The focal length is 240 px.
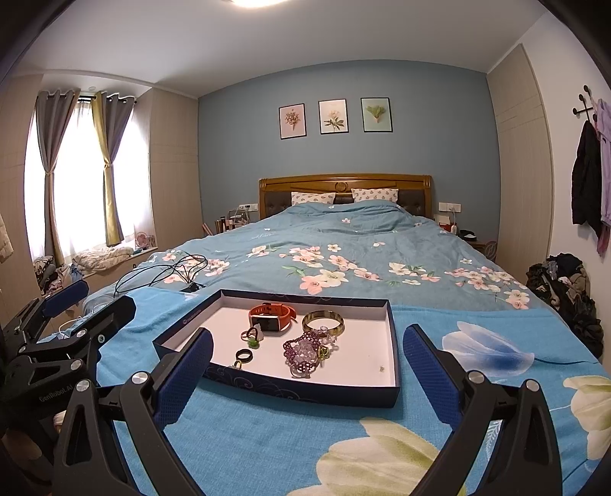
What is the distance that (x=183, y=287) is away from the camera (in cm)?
76.8

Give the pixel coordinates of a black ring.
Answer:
(244,355)

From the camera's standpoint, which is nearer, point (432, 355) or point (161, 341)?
point (432, 355)

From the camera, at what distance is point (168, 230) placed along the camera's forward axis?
2.33 m

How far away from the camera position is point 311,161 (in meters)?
2.29

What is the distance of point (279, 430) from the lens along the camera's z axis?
17.4 centimetres

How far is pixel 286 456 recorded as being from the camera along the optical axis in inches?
5.79

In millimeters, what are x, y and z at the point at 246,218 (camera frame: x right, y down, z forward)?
(-696, -530, 2637)

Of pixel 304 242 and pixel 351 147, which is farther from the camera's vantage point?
pixel 351 147

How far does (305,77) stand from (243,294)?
2648mm

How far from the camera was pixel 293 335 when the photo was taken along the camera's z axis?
324 mm

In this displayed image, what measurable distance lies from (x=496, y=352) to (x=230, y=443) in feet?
1.09

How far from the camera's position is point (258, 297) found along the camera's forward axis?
0.40 m

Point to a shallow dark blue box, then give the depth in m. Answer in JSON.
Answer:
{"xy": [306, 393], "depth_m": 0.202}

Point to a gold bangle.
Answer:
[323, 321]

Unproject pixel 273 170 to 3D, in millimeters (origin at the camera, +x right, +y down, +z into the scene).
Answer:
(-370, -1035, 2434)

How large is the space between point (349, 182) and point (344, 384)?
2184mm

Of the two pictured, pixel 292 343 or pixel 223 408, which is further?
pixel 292 343

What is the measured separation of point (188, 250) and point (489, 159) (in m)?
2.80

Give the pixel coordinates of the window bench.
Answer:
(117, 271)

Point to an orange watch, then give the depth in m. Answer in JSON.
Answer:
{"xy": [272, 317], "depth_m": 0.327}

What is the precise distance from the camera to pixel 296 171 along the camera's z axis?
236.5cm

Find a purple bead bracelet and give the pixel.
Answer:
(304, 353)
